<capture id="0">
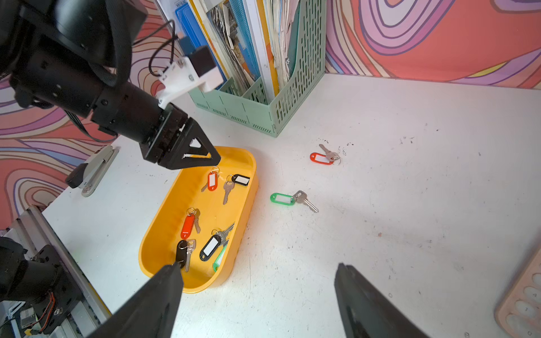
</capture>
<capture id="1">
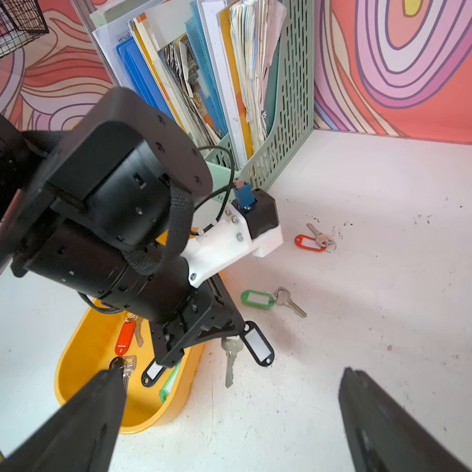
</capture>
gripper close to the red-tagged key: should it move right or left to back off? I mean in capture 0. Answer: Right
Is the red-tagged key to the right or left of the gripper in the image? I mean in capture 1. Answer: Right
